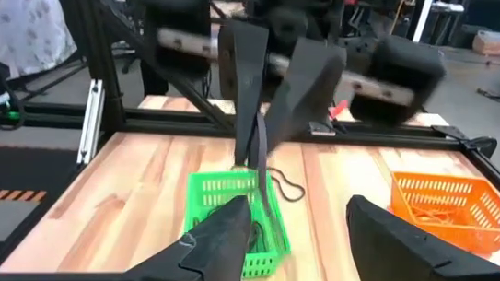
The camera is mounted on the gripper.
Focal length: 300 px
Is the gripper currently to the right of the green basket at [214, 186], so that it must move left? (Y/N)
Y
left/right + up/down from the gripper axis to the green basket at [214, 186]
It's 9.8cm to the left and 13.2cm down in the gripper's frame.
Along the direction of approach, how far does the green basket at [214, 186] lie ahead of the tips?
29.4cm along the approach axis.
